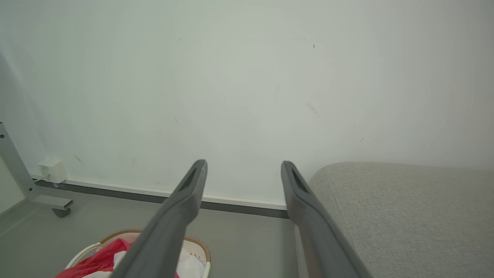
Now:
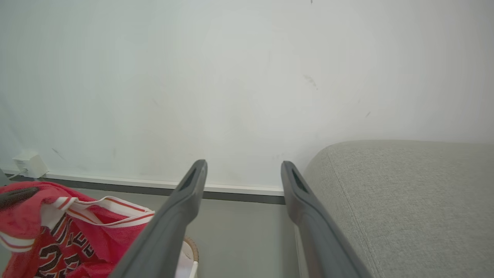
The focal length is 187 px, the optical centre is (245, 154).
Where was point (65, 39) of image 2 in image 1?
[103, 64]
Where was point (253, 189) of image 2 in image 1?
[258, 202]
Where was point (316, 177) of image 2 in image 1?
[315, 192]
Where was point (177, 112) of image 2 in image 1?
[195, 131]
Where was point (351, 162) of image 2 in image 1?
[344, 180]
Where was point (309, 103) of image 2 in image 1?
[310, 128]
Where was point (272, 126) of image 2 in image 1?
[278, 145]
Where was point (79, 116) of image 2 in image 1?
[106, 129]
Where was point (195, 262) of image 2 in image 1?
[208, 263]
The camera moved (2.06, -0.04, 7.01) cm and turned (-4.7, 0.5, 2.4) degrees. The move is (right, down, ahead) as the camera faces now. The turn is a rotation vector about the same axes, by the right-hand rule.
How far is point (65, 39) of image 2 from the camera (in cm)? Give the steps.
In image 1: (103, 64)
Lens distortion: too large to triangulate
Estimated depth ≈ 47.1 cm
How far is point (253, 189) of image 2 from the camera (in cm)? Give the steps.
In image 1: (258, 202)
Lens distortion: small
Corrected for the turn = (258, 202) rotated by (4.7, -0.5, -2.4) degrees = (258, 185)
Parallax in x = 258 − 253 = 5 px, too small to triangulate
Estimated depth ≈ 65.8 cm
